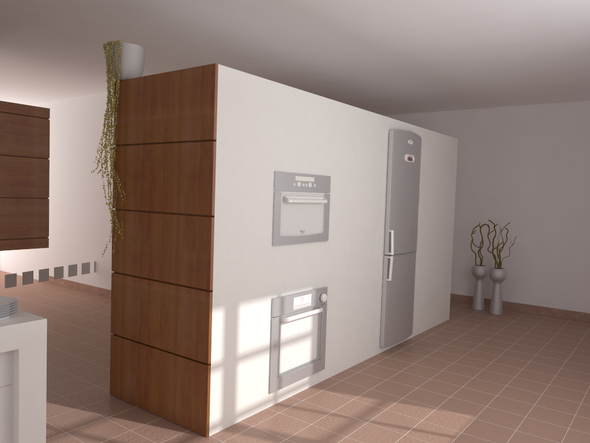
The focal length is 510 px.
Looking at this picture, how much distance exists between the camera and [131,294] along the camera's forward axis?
3.15 meters

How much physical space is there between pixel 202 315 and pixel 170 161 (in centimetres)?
88

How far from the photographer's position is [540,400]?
3.45 metres

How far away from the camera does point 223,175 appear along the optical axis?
2.76 meters

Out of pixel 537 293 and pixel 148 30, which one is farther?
pixel 537 293

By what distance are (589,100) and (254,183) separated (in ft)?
15.3

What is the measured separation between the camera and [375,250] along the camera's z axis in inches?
166

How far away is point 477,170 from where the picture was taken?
6.51 metres

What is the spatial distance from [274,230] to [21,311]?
56.9 inches

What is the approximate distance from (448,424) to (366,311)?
1255 mm

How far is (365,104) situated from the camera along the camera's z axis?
6430mm

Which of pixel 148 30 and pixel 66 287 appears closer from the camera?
pixel 148 30

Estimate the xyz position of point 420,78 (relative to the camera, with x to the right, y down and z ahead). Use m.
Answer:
(1.23, -1.39, 4.98)

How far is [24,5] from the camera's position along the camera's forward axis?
332 cm

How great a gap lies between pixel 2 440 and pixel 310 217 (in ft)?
6.88

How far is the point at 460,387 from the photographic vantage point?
363 cm

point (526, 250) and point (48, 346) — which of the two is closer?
point (48, 346)

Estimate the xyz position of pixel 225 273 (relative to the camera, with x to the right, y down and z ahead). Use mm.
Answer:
(-382, 287, 2814)

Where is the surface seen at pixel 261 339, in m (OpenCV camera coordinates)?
(-0.20, 0.71, 3.10)

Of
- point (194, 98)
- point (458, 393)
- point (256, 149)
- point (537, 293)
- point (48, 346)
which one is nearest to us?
point (194, 98)

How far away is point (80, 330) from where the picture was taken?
4.76 metres

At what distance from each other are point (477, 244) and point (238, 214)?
4535 millimetres

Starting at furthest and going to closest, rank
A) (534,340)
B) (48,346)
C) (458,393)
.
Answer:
(534,340)
(48,346)
(458,393)
